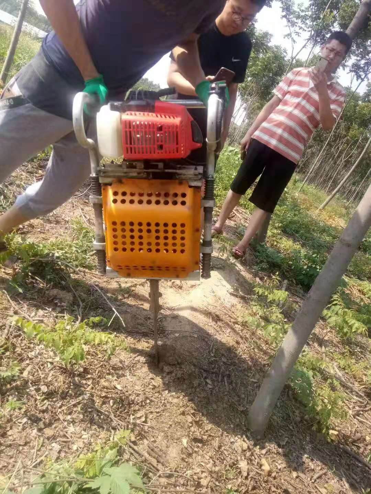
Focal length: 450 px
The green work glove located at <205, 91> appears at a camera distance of 178 centimeters.
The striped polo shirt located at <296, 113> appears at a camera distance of 262 centimeters.
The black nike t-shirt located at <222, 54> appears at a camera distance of 237 centimeters.
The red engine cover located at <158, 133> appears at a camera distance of 141 centimeters.
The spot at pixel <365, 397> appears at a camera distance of 229 centimeters.
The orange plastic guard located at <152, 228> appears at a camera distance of 149 centimeters.
